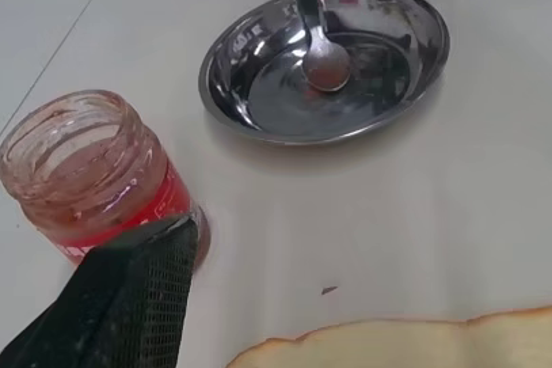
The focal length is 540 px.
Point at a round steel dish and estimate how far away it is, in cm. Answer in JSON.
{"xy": [255, 90], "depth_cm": 32.0}
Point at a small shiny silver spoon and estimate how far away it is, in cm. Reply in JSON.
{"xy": [328, 61], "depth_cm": 31.6}
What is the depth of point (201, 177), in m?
0.302
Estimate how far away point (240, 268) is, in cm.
25.6
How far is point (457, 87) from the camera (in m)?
0.300
